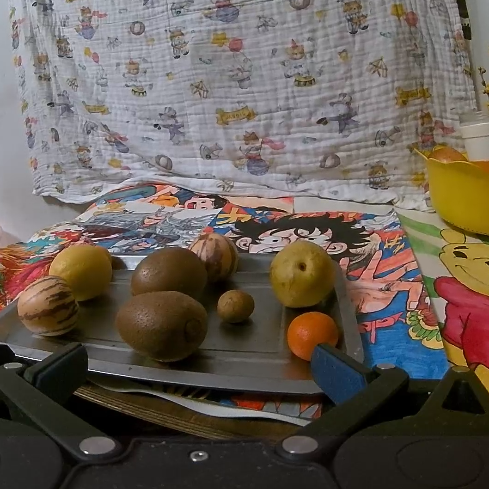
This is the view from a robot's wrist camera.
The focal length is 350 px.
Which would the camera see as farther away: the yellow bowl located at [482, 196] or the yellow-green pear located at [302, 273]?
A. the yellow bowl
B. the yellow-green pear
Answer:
A. the yellow bowl
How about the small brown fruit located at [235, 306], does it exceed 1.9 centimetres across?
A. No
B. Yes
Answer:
B. Yes
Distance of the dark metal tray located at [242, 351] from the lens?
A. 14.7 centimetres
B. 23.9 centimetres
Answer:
B. 23.9 centimetres
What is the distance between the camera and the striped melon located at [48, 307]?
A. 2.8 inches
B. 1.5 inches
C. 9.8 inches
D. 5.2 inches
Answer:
C. 9.8 inches
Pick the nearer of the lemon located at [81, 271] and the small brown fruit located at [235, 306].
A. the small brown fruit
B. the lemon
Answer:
A. the small brown fruit
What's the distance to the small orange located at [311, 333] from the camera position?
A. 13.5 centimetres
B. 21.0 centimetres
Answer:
B. 21.0 centimetres
